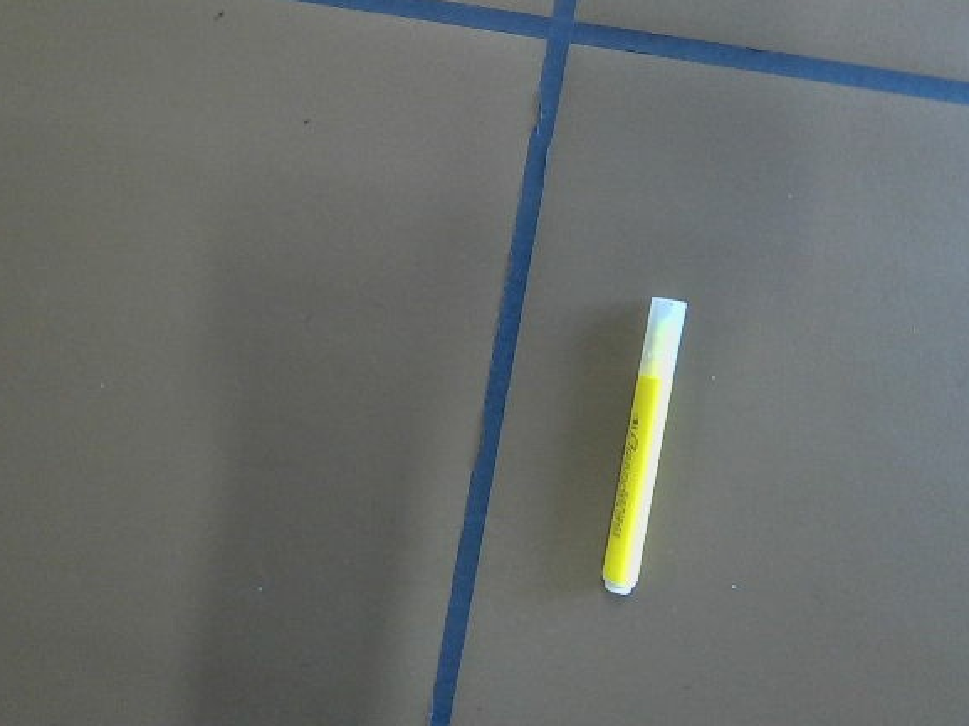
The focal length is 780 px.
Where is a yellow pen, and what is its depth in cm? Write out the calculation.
Location: (667, 313)
Edges: (616, 591), (669, 299)
Span in the image = √((669 − 616)² + (591 − 299)²) = 297 px
Real span ≈ 13.2 cm
Distance from the camera = focal length × real span / span in the image = 780 × 13.2 / 297 = 34.7 cm
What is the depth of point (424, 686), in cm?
35.9
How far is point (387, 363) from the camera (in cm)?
36.0
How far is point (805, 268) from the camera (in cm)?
35.2
